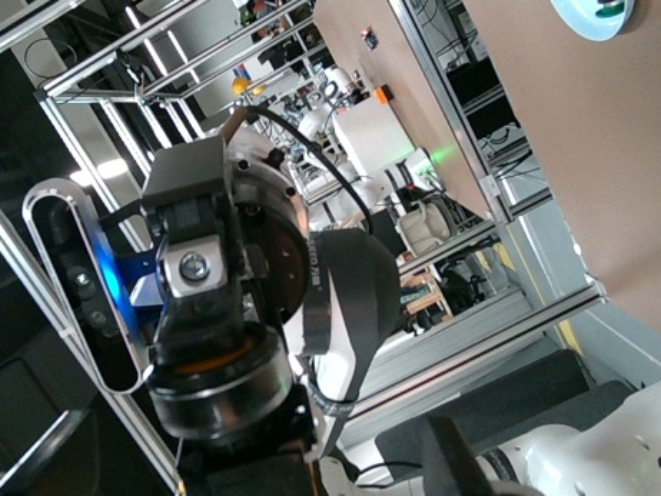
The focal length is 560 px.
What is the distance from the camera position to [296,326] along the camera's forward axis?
439 mm

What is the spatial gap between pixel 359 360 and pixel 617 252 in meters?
0.89

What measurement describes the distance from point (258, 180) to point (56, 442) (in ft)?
0.60

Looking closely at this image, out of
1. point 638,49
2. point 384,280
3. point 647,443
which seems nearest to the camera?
point 384,280

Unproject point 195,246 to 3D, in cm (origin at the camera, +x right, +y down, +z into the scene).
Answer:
(-4.3, 0.0, 17.4)

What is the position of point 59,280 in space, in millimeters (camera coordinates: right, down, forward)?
(-139, 17, 277)

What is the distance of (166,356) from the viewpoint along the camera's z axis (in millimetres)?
159

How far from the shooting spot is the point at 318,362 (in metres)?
0.48

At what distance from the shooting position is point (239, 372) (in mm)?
153

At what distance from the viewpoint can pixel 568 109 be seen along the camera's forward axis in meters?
1.01

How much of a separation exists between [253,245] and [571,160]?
39.82 inches

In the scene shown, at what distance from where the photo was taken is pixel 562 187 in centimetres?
123.4

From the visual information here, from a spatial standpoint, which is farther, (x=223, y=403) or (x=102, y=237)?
(x=102, y=237)

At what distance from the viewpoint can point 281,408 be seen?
0.16 meters

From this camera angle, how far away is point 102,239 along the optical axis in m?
0.28

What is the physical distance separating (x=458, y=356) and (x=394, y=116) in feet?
5.30

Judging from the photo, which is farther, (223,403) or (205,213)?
(205,213)

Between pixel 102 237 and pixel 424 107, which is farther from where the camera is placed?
pixel 424 107

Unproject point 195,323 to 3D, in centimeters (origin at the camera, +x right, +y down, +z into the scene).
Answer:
(-4.1, 2.3, 16.6)

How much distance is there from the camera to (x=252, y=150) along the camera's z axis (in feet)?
1.03

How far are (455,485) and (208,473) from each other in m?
0.07

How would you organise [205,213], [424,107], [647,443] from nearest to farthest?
[205,213], [647,443], [424,107]
